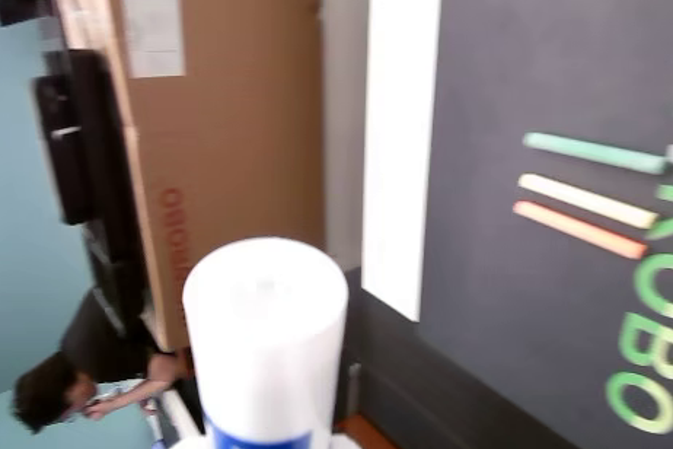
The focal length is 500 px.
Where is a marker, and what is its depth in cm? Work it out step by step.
Position in the image: (600, 238)
Opposite edges: (514, 205), (642, 253)
Size in the image = sqrt((642 - 514)^2 + (253 - 205)^2) = 137 px
Actual size: about 8.3 cm
Distance from the camera = focal length * actual size / size in the image = 500 * 8.3 / 137 = 30.3 cm
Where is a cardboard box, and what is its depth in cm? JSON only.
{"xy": [209, 45], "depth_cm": 49.1}
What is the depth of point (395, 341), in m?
1.646
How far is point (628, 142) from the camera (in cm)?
29.0
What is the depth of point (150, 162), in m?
0.498
